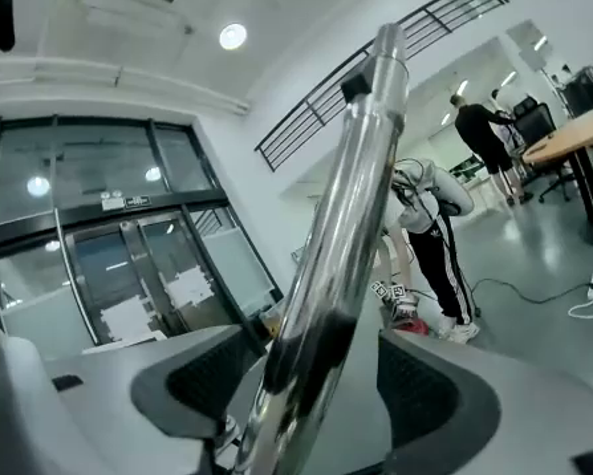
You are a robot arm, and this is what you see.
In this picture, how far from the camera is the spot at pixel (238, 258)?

About 3321 mm.

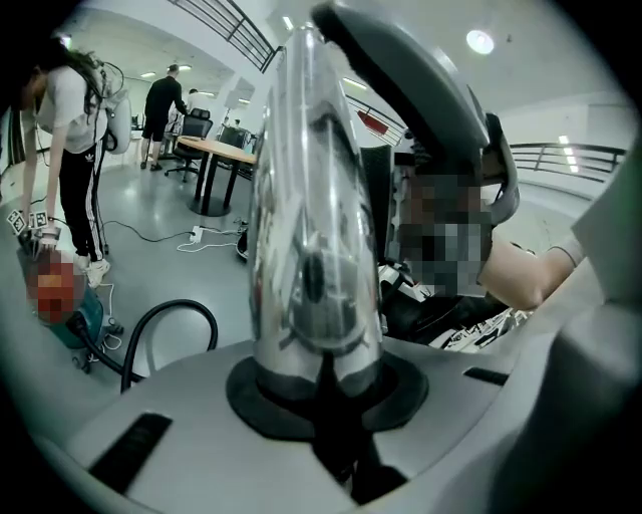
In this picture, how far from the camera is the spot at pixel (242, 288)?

About 1082 mm.

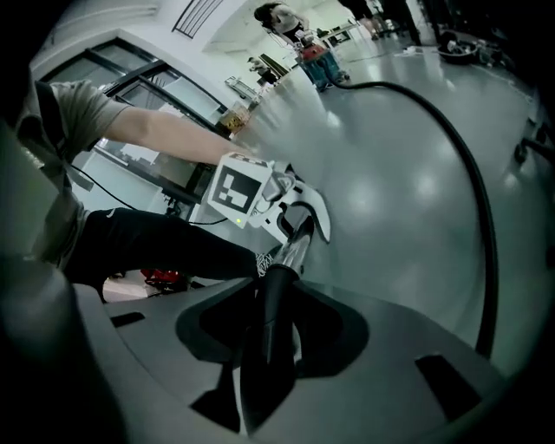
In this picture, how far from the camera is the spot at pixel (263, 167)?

About 150 mm.

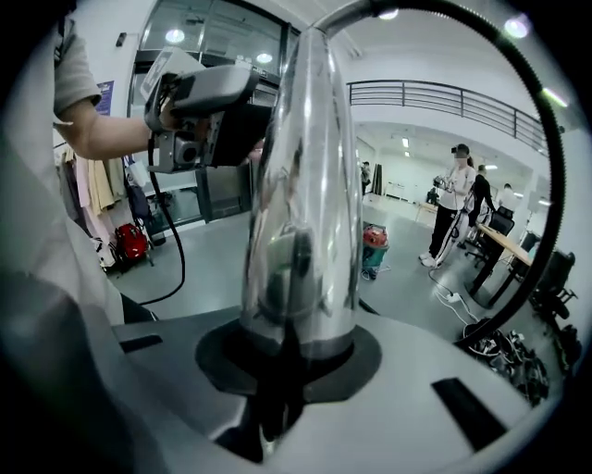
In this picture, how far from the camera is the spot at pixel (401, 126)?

About 2554 mm.

